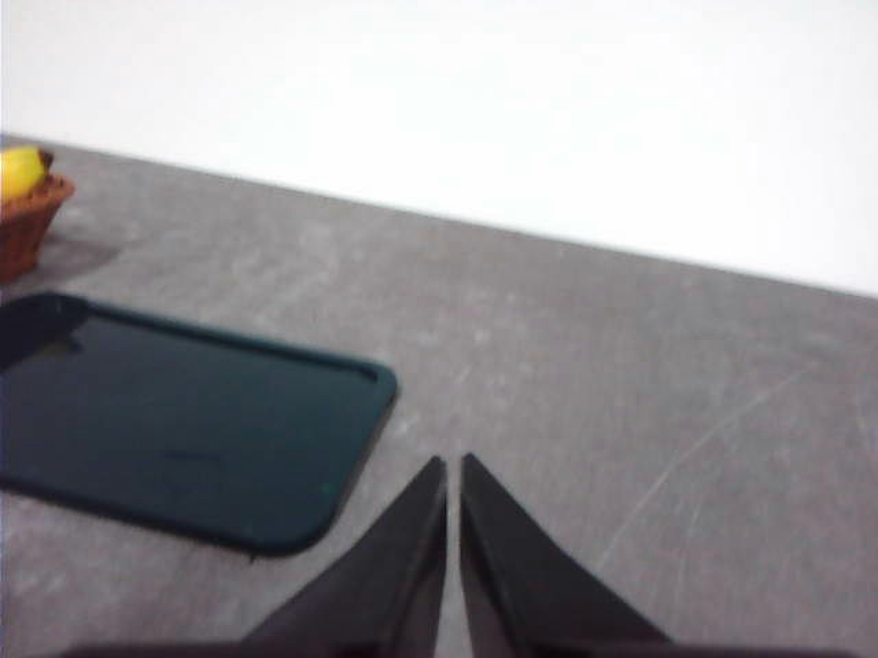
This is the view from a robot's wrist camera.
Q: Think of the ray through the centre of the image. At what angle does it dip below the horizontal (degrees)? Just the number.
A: 28
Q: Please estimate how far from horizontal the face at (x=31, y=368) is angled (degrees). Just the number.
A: 1
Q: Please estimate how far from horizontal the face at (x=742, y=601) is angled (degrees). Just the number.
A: 0
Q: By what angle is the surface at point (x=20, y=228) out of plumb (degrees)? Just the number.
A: 26
